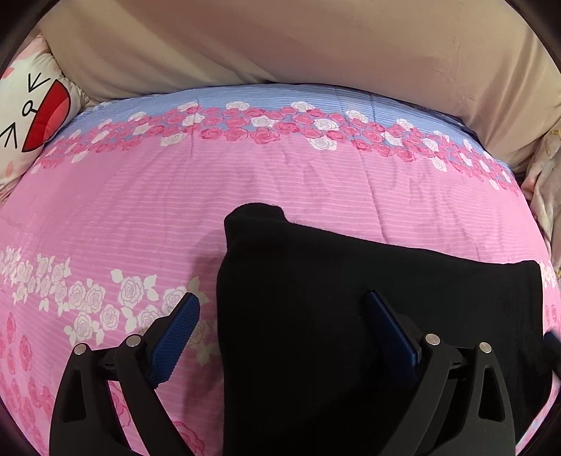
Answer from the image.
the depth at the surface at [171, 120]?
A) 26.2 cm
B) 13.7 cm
A

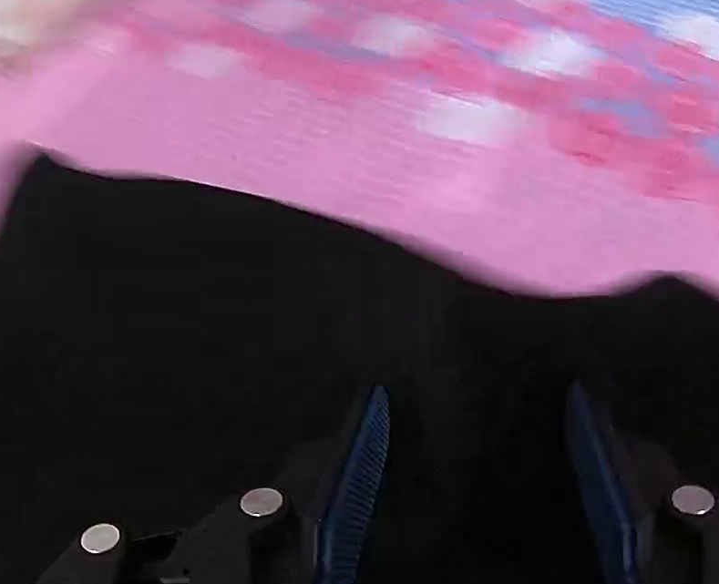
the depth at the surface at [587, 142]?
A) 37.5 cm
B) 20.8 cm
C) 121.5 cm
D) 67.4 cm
B

